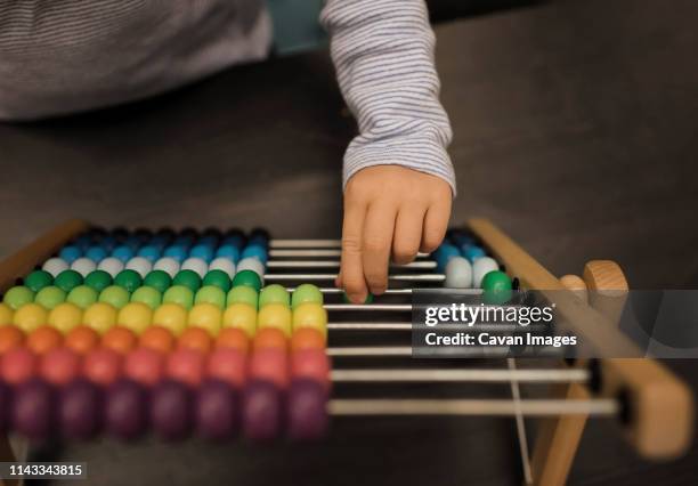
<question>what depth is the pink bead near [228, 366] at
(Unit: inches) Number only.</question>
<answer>12.0</answer>
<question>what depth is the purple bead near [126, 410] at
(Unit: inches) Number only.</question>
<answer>11.7</answer>
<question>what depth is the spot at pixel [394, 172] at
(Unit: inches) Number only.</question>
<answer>13.7</answer>
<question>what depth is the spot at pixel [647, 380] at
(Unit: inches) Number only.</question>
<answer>11.0</answer>
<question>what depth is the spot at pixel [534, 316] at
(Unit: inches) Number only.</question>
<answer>13.9</answer>
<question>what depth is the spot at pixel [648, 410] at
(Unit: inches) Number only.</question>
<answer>10.8</answer>
